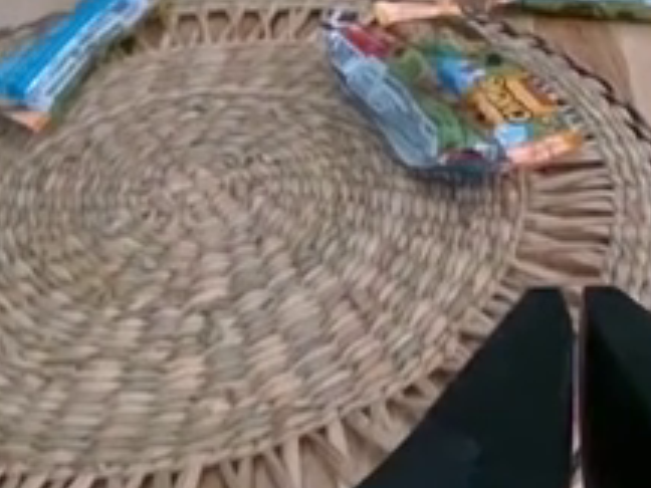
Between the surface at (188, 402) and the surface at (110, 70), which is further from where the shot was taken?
The surface at (110, 70)
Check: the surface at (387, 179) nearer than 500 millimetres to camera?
Yes
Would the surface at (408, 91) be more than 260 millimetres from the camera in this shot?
Yes
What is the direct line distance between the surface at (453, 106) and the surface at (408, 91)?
21 millimetres
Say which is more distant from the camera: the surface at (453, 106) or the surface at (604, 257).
The surface at (453, 106)
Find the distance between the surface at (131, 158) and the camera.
420 millimetres
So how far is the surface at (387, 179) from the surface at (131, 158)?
114 millimetres
